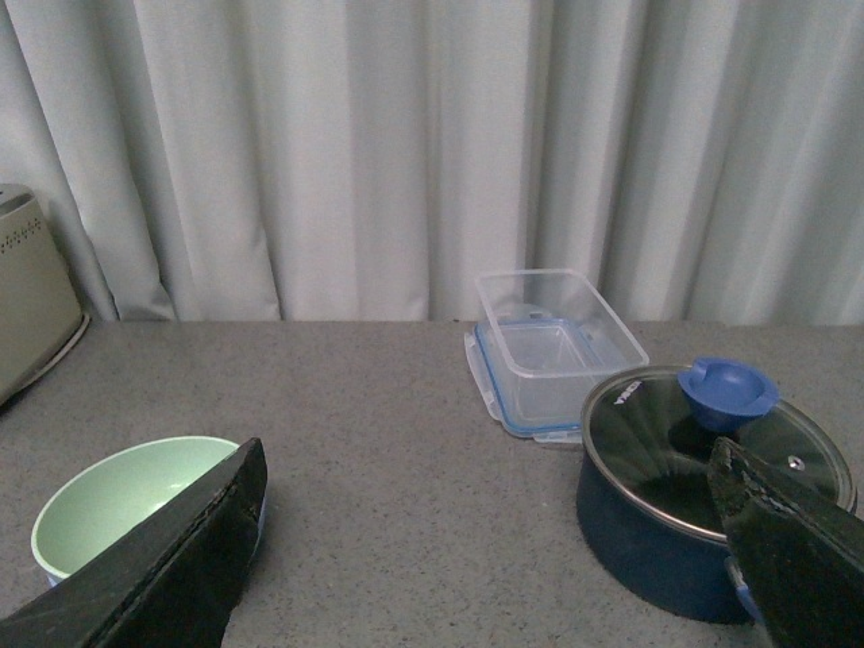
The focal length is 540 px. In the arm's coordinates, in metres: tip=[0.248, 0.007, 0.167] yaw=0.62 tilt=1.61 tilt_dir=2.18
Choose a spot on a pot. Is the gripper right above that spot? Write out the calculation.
Pot: pixel (650, 520)
Going straight down, the gripper lands: below the picture
Gap right in the picture ≈ 0.117 m
Gap up in the picture ≈ 0.152 m
Picture right, in the arm's axes = (cos(yaw), sin(yaw)) = (cos(0.62), sin(0.62)) = (0.814, 0.581)
Picture up, in the arm's axes = (-sin(yaw), cos(yaw)) = (-0.581, 0.814)
Move = gap right × picture right + gap up × picture up = 0.117 × (0.814, 0.581) + 0.152 × (-0.581, 0.814) = (0.007, 0.192) m
Target = tip + move = (0.248, 0.007) + (0.007, 0.192) = (0.255, 0.199) m
Distance to move = √(0.007² + 0.192²) = 0.192 m
Lined up (within 0.02 m)? 0.192 ≥ 0.02, so no
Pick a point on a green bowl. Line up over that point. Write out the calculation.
Green bowl: pixel (122, 489)
Going straight down, the gripper lands: below the picture
Gap right in the picture ≈ -0.238 m
Gap up in the picture ≈ 0.209 m
Picture right, in the arm's axes = (cos(yaw), sin(yaw)) = (cos(0.62), sin(0.62)) = (0.814, 0.581)
Picture up, in the arm's axes = (-sin(yaw), cos(yaw)) = (-0.581, 0.814)
Move = gap right × picture right + gap up × picture up = -0.238 × (0.814, 0.581) + 0.209 × (-0.581, 0.814) = (-0.315, 0.032) m
Target = tip + move = (0.248, 0.007) + (-0.315, 0.032) = (-0.067, 0.039) m
Distance to move = √((-0.315)² + 0.032²) = 0.317 m
Already lined up (within 0.02 m)? 0.317 ≥ 0.02, so no
